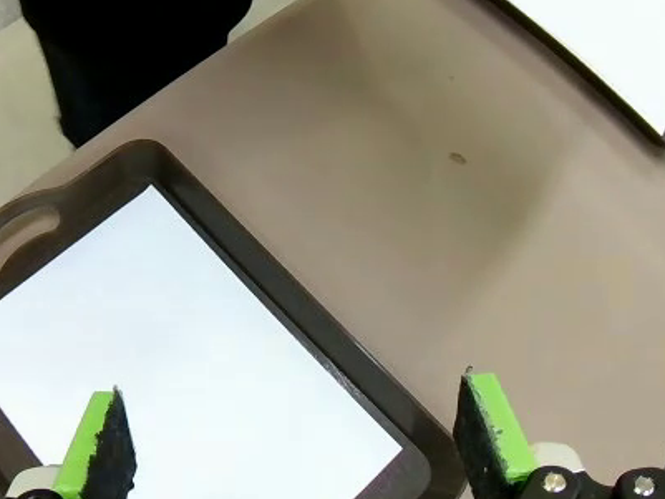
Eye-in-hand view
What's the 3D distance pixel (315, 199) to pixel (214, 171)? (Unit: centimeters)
8.8 cm

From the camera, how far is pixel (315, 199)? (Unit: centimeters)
50.0 cm

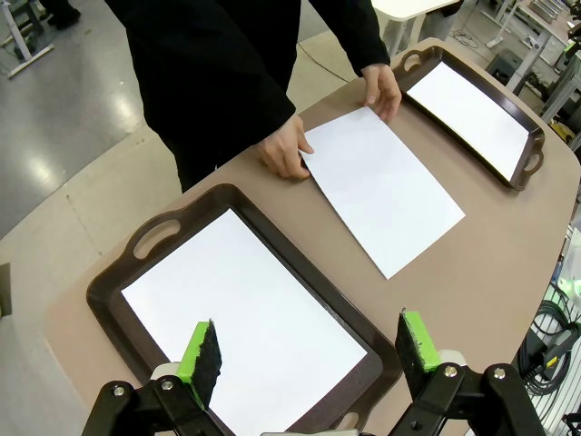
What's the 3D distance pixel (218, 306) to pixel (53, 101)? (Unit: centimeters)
223.4 cm

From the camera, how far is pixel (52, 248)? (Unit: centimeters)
131.3 cm

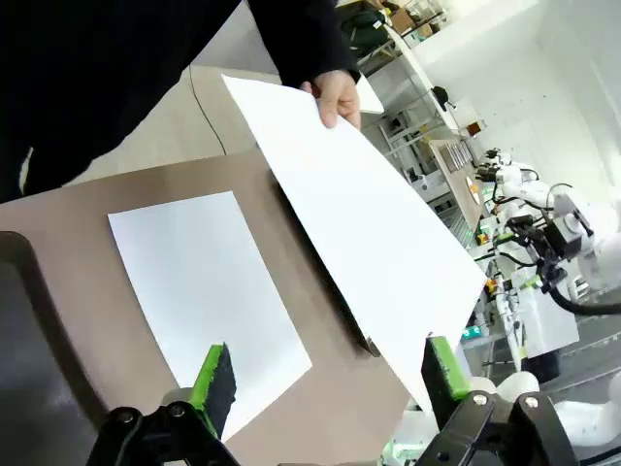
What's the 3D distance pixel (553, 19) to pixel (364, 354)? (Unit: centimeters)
379.2 cm

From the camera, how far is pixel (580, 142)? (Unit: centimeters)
304.3 cm

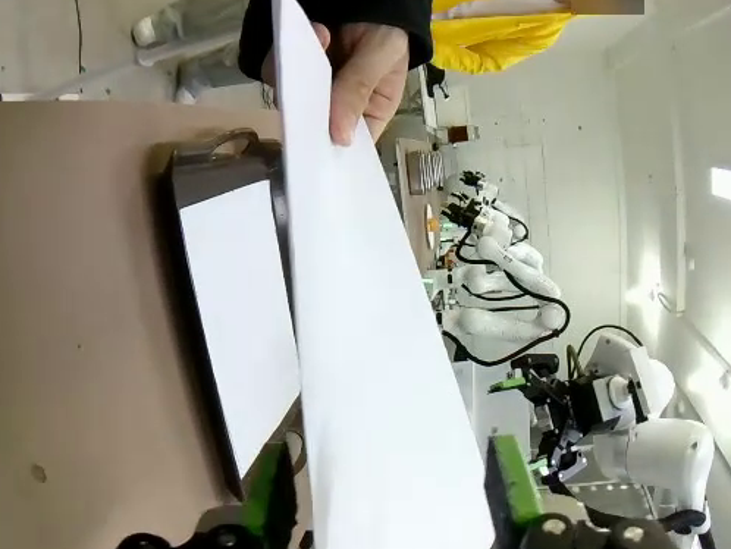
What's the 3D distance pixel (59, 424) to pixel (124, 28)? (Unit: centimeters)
174.9 cm

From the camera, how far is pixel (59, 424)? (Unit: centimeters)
30.5 cm

